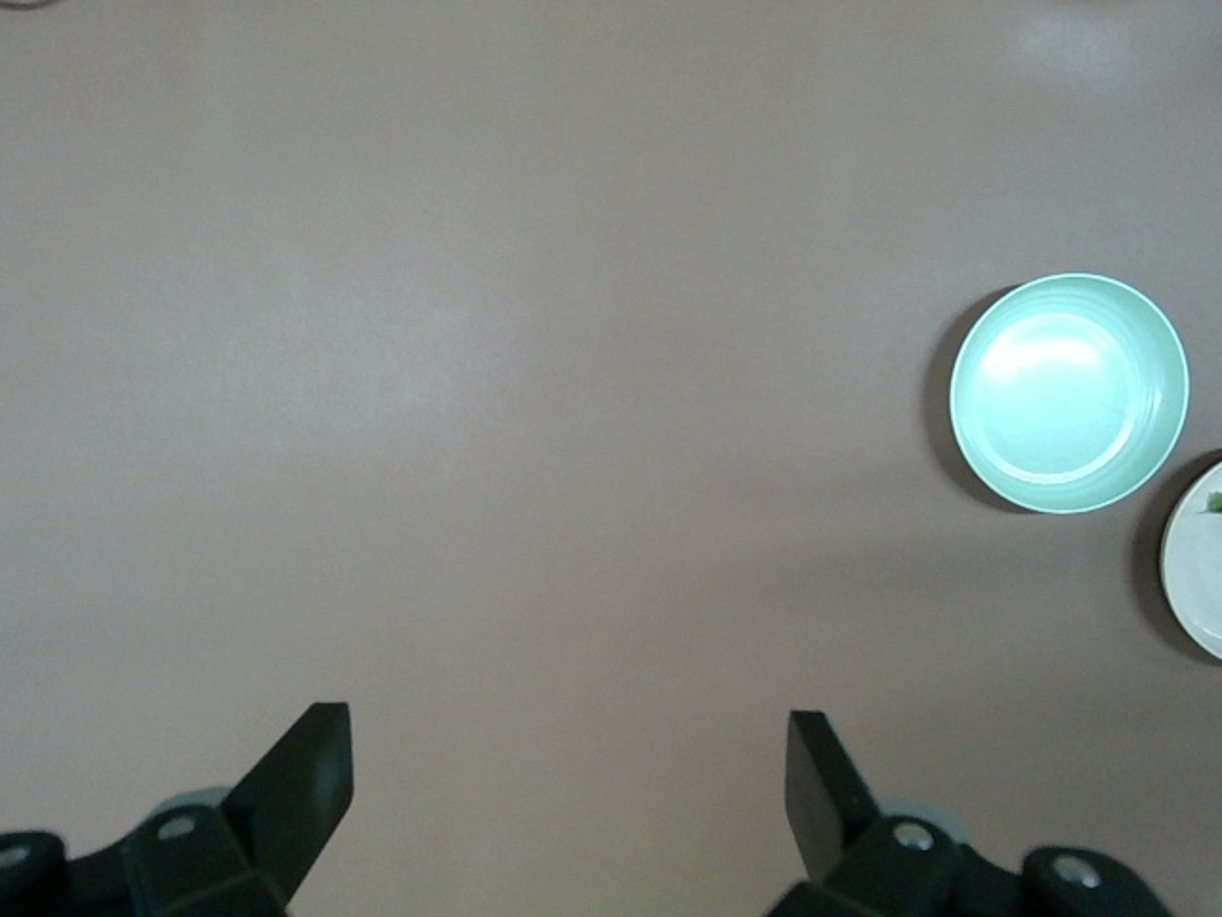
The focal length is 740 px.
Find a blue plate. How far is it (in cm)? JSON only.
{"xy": [1072, 371], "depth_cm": 62.7}
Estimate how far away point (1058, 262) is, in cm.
62.5
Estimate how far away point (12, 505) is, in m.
0.642
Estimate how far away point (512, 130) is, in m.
0.615
